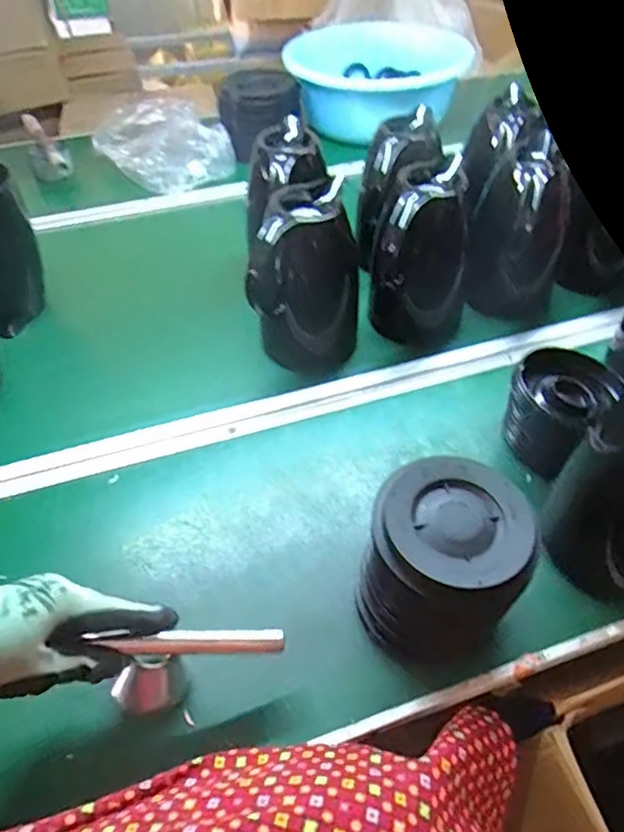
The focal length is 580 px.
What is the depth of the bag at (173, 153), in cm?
109.6
